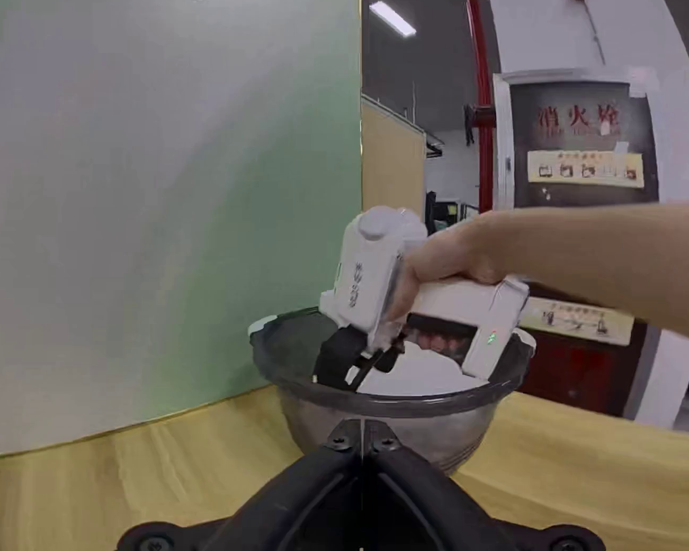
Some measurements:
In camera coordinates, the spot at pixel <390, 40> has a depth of 168.4 inches.
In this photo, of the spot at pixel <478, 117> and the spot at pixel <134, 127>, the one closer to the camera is the spot at pixel <134, 127>.
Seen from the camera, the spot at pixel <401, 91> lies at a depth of 198.0 inches.
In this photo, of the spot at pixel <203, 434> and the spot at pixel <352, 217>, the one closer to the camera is the spot at pixel <203, 434>.
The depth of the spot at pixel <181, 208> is 16.3 inches.
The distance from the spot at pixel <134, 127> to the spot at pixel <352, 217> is 18.4 inches.
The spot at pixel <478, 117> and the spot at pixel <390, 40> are 178.0 inches apart.
